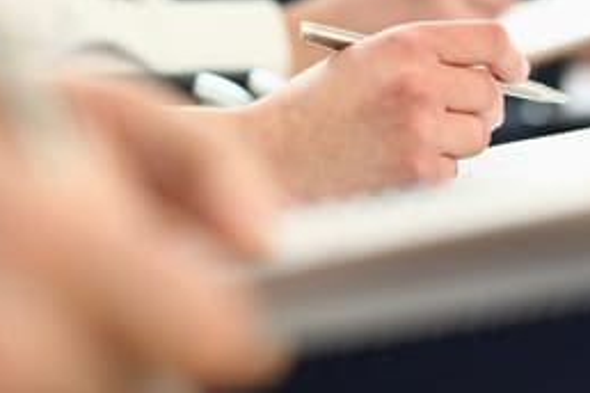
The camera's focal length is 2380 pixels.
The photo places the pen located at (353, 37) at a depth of 114.6 cm.
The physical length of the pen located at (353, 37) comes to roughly 13.3 cm.
